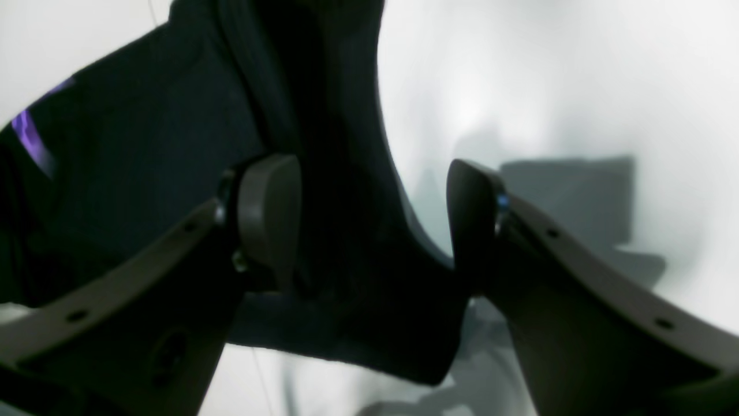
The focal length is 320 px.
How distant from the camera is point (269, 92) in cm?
13.9

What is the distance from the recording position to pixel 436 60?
0.409 ft

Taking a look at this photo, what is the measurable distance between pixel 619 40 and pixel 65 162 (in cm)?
29.2

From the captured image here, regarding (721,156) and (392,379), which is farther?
(392,379)

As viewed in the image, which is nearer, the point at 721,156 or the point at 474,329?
the point at 721,156

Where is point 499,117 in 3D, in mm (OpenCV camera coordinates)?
(50, -35, 123)

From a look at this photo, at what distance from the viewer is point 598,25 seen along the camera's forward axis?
0.106 meters

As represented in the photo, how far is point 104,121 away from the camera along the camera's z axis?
0.179 m

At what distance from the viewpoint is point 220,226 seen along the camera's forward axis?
81mm

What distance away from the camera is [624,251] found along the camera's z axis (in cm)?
12.0

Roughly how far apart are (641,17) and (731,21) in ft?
0.079

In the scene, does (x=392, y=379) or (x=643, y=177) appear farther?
(x=392, y=379)

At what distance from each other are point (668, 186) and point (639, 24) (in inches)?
2.19

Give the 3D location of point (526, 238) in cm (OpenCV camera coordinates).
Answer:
(3.7, 0.7, 7.5)

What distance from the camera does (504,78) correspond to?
0.119 m

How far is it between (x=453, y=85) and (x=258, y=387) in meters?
0.216

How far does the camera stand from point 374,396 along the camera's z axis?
179 mm

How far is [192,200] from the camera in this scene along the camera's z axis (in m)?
0.161

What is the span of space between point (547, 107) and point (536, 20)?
0.099 feet

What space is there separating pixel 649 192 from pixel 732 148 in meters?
0.026

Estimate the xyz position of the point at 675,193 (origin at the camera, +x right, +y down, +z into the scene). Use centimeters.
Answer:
(10.8, -0.5, 11.0)
